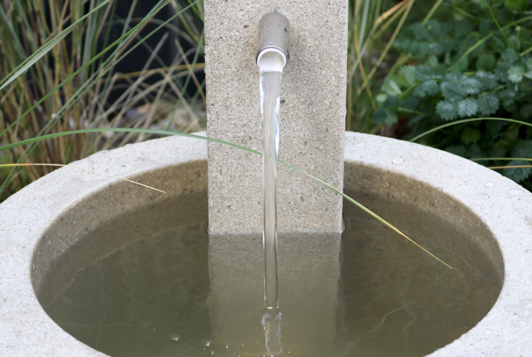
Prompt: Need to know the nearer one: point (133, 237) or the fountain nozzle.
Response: The fountain nozzle

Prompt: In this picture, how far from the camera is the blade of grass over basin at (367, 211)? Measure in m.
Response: 1.018 m

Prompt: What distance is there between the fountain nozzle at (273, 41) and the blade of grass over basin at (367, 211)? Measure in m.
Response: 0.214 m

